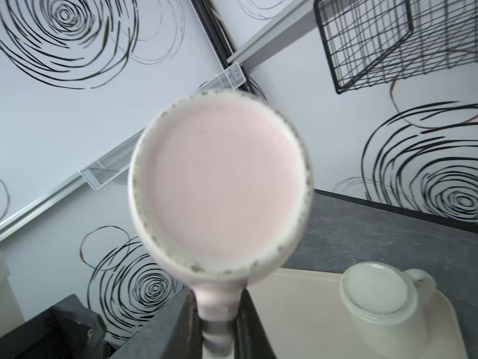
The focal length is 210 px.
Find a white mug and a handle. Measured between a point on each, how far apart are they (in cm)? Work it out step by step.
White mug: pixel (220, 175), depth ≈ 5.7 cm
Handle: pixel (424, 282), depth ≈ 26.5 cm
Gap across the image ≈ 29.4 cm
Depth gap = 26.5 - 5.7 = 20.8 cm
Distance = sqrt(gap across the image^2 + depth gap^2) = sqrt(29.4^2 + 20.8^2) = 36.0 cm
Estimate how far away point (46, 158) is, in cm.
48.0
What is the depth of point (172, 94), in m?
0.58
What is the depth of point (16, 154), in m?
0.46
